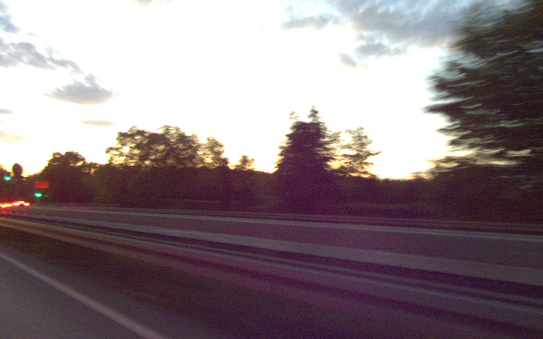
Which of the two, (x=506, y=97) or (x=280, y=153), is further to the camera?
(x=280, y=153)

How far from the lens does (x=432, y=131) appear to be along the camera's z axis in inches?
900

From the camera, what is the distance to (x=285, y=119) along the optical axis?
41030mm

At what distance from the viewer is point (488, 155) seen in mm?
21661

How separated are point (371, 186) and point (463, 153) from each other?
24.7 metres

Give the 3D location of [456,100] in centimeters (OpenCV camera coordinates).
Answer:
(904, -330, 1956)

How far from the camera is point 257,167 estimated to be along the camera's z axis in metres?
59.7

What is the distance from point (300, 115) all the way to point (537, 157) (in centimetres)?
2504

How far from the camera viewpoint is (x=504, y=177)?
1907 cm

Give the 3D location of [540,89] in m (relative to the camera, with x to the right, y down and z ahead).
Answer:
(11.37, -3.32, 16.72)

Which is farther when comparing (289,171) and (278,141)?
(278,141)

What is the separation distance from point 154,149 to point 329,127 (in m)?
24.9

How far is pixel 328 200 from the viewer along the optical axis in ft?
122

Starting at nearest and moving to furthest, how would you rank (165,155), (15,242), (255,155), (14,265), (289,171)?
(14,265) → (15,242) → (289,171) → (165,155) → (255,155)

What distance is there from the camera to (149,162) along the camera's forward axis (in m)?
61.1

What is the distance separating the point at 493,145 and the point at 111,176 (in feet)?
181

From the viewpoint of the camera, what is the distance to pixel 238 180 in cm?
5828

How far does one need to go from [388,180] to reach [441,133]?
2177 cm

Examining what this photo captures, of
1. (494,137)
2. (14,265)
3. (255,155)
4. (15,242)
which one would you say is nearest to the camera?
(14,265)

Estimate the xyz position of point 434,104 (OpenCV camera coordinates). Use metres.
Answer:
(8.13, -3.14, 20.03)

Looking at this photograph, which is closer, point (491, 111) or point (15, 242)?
point (15, 242)

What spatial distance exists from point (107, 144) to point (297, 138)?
36.1 metres

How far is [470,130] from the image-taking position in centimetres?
2139
